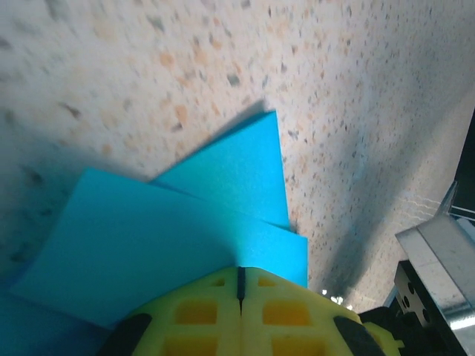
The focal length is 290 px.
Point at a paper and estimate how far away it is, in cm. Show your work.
Location: (236, 173)
Edges: (221, 204), (250, 118)
Span in pixels = sqrt((250 - 221)**2 + (204 - 118)**2) = 91 px
True span ~ 2.5 cm
Depth = focal length * true span / span in pixels = 290 * 2.5 / 91 = 8.0 cm
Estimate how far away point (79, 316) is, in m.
0.058
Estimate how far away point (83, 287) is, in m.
0.057
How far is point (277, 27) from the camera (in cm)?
7.9
